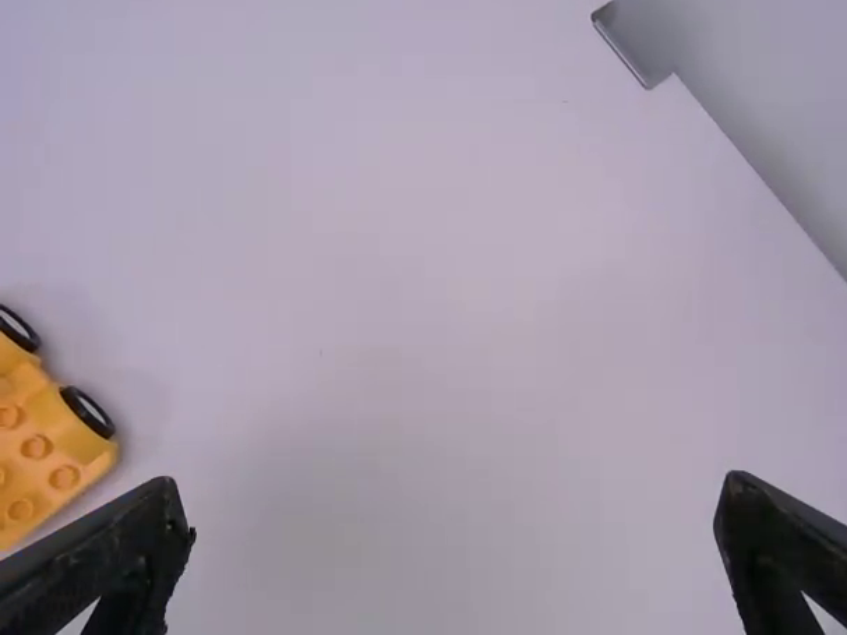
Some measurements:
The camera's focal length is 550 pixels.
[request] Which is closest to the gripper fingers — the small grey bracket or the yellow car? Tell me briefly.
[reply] The yellow car.
